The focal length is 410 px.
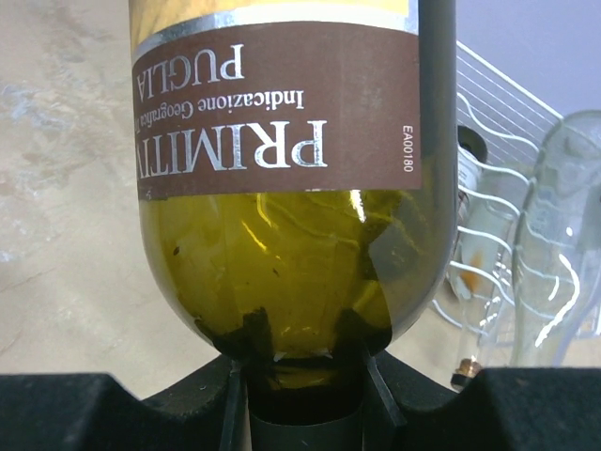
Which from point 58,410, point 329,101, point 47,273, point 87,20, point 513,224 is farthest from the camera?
point 87,20

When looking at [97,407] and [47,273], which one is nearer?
[97,407]

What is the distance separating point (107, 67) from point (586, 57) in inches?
19.13

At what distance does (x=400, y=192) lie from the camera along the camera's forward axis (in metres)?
0.08

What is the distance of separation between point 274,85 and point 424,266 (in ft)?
0.16

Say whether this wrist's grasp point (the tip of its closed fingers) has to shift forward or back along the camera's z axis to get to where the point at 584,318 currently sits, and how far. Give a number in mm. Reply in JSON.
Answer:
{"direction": "forward", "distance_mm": 165}

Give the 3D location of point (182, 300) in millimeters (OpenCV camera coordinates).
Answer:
(-25, 16, 86)

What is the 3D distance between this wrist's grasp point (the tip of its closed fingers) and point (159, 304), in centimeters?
26.5

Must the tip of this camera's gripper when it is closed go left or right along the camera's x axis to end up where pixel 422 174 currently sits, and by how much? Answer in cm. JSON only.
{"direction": "right", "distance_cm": 2.1}

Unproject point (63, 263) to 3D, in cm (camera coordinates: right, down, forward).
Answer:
(-20.9, 3.4, 36.2)

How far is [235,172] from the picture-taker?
72 millimetres

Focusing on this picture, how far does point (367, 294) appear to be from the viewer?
3.19 inches

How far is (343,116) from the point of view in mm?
71

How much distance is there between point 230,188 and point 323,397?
51 mm

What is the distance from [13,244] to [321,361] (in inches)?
14.60

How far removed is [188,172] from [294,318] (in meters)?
0.03

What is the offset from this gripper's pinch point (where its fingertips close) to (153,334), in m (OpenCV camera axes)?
(-0.132, 0.060, 0.219)

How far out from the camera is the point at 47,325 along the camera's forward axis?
34.3 cm

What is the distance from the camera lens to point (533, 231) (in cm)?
34.4

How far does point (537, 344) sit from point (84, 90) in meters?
0.48

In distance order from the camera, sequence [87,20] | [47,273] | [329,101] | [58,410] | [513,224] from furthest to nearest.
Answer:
[87,20], [513,224], [47,273], [329,101], [58,410]

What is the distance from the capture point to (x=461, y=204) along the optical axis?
416mm

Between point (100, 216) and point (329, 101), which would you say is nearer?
point (329, 101)

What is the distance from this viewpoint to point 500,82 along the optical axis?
0.40 m

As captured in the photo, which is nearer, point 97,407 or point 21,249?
point 97,407

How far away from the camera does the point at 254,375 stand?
91 millimetres

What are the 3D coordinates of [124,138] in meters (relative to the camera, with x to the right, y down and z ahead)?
(-0.178, -0.088, 0.417)
